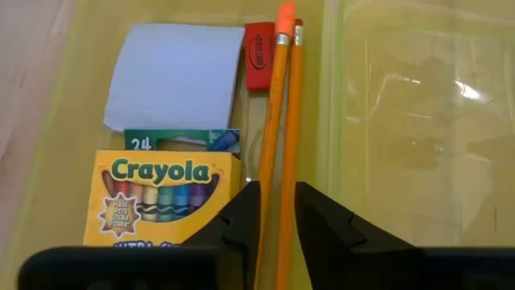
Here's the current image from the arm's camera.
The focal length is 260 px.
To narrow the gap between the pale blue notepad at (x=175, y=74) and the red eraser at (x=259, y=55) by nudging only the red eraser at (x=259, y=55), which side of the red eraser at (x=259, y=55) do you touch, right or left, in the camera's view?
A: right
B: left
A: right
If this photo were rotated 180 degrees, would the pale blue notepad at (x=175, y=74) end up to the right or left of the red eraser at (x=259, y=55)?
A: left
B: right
B: right
